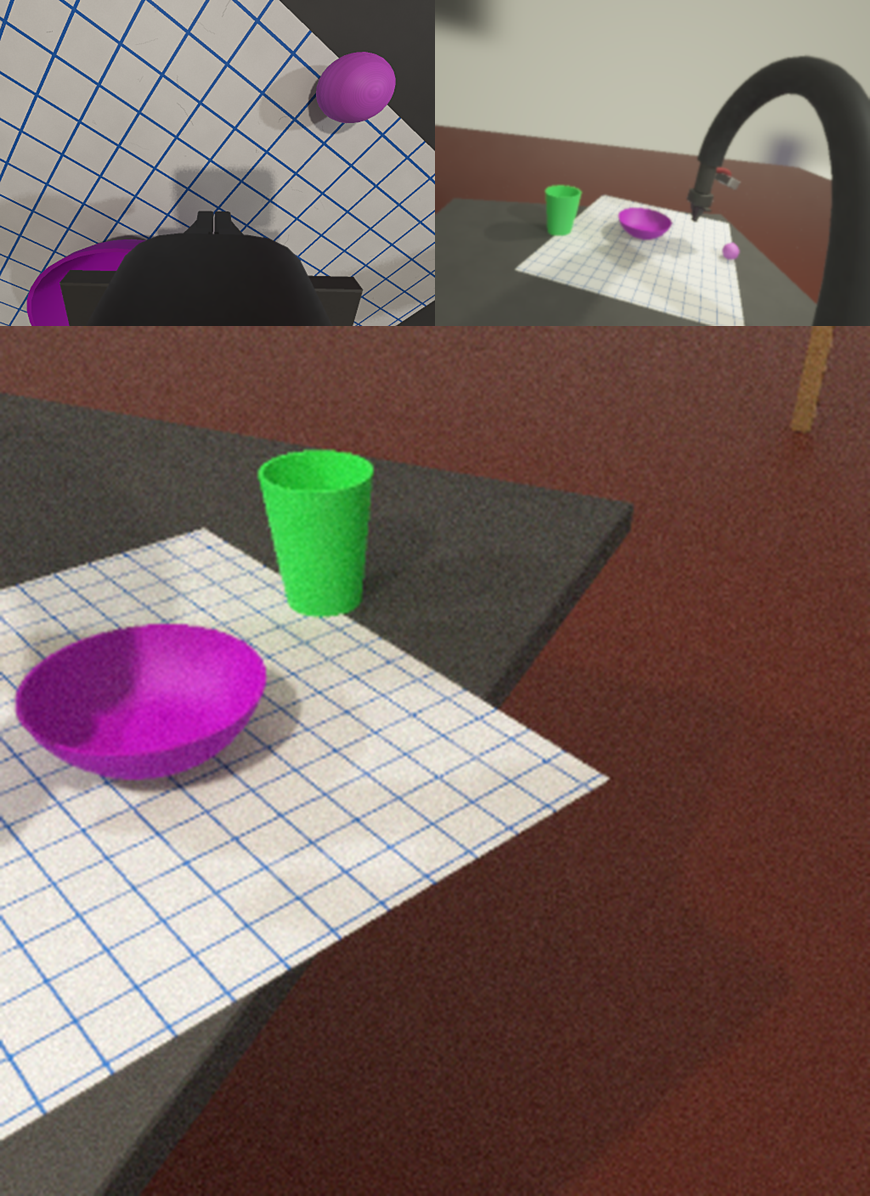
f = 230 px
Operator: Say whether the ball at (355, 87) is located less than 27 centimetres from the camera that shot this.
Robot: Yes.
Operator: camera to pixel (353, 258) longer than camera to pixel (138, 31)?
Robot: Yes.
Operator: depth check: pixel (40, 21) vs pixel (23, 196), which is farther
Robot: Pixel (23, 196).
